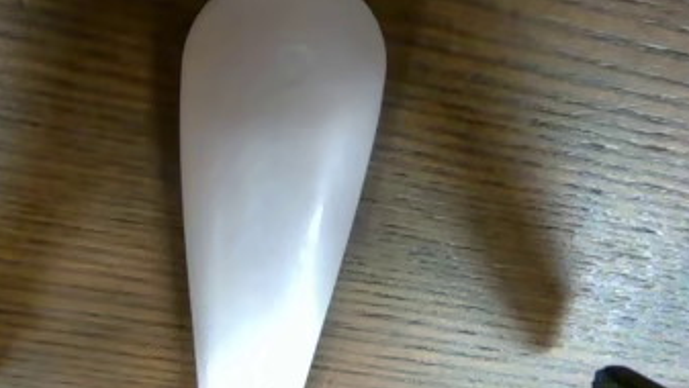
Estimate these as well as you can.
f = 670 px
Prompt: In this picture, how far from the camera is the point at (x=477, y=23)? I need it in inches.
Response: I'd estimate 3.1 inches.

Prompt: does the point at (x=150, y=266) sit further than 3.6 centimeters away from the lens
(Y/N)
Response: Y

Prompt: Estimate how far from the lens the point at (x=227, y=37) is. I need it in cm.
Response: 6.7 centimeters, roughly.

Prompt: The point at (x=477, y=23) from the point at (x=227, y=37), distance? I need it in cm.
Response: It comes to 2.9 centimeters.

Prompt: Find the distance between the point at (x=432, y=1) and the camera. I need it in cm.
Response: About 7.5 centimeters from the camera.

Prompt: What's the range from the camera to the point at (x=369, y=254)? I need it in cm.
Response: It's 9.3 centimeters away.

